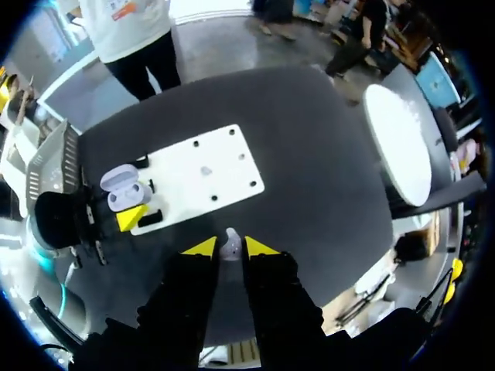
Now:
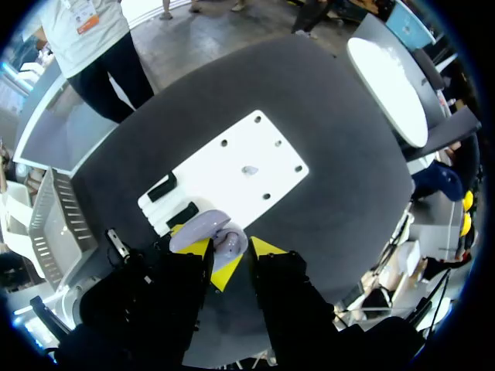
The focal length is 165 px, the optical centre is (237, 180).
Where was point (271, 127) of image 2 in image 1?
[242, 142]
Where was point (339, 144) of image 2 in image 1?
[307, 175]
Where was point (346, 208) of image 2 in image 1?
[295, 238]
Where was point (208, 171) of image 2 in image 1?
[176, 162]
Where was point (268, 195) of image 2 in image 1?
[215, 198]
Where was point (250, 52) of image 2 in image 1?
[255, 74]
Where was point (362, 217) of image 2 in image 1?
[313, 254]
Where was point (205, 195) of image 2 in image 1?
[167, 181]
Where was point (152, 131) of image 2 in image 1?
[150, 119]
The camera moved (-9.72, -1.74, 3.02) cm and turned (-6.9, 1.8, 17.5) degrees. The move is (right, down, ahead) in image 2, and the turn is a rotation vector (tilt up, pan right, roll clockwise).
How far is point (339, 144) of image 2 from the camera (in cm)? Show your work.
Match in image 1: (307, 175)
Lens distortion: too large to triangulate
Depth ≈ 30.5 cm
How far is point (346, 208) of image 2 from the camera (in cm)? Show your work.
Match in image 1: (295, 238)
Lens distortion: too large to triangulate
Depth ≈ 28.9 cm
